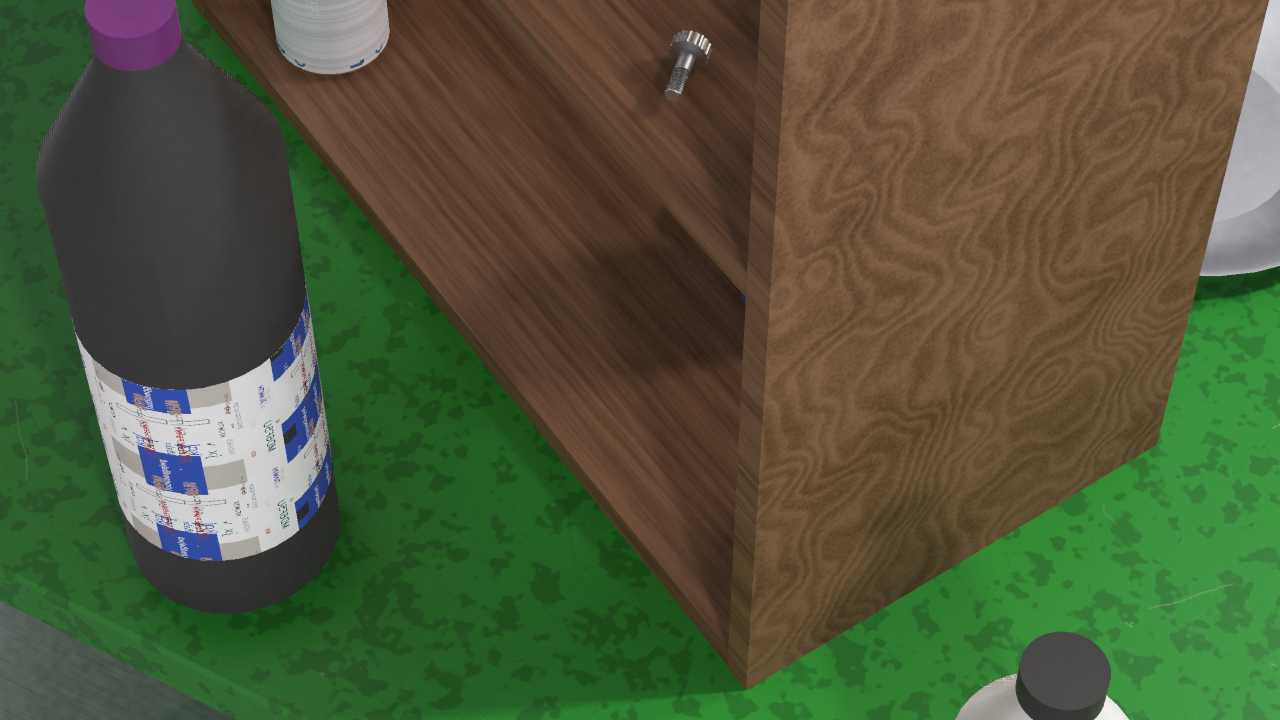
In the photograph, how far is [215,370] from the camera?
1.041 meters

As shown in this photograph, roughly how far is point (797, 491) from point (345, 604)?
222mm

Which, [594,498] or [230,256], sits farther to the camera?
[594,498]

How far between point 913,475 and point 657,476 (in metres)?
0.136

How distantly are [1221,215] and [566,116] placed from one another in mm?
302

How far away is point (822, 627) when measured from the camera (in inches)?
45.27

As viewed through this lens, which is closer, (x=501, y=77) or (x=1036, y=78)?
(x=1036, y=78)

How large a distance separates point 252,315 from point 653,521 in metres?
0.227

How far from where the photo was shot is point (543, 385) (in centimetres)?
122.4

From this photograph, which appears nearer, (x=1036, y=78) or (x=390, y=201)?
(x=1036, y=78)

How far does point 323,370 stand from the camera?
1245 mm

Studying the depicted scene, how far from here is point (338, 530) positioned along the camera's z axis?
1.194 meters

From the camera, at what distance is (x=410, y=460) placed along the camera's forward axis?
1.216 m

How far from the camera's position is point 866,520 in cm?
110.5

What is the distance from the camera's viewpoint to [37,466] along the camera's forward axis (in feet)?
3.984

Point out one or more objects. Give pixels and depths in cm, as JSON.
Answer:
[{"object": "bolt", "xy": [686, 59], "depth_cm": 99.7}]

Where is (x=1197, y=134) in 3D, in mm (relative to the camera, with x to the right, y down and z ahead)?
(204, -82, 1044)

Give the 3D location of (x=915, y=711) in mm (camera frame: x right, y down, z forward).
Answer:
(110, 141, 1143)
